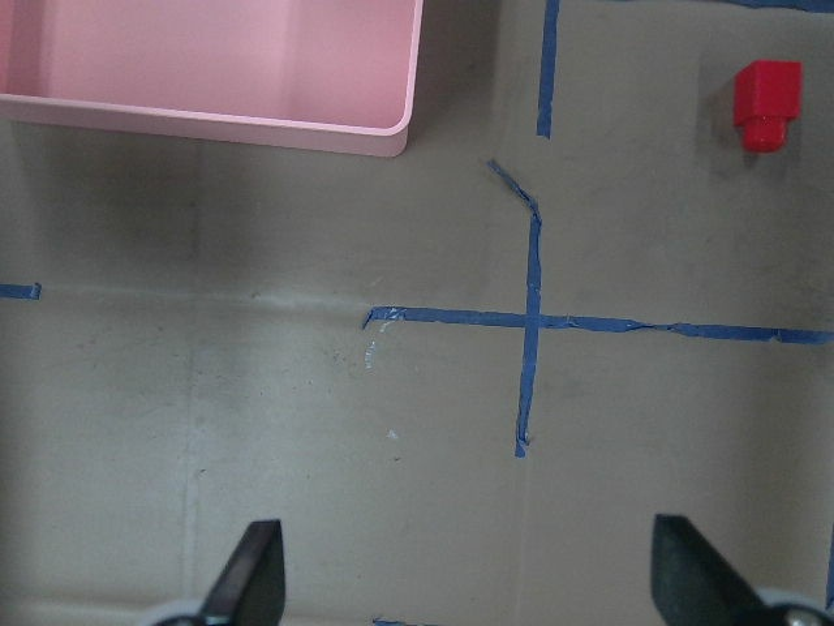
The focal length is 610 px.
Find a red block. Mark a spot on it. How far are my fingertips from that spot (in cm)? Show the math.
Where the fingertips would meet: at (464, 531), depth ≈ 16.0 cm
Red block: at (766, 106), depth ≈ 40.4 cm
Forward = object depth − fingertip depth = 40.4 − 16.0 = 24.4 cm
Right of the fingertips ≈ 22.1 cm
Down from the fingertips ≈ -19.6 cm
Distance = √(forward² + right² + down²) = √(24.4² + 22.1² + (-19.6)²) = 38.3 cm
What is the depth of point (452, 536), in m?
0.456
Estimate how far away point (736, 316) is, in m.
0.442
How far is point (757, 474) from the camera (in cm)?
44.7
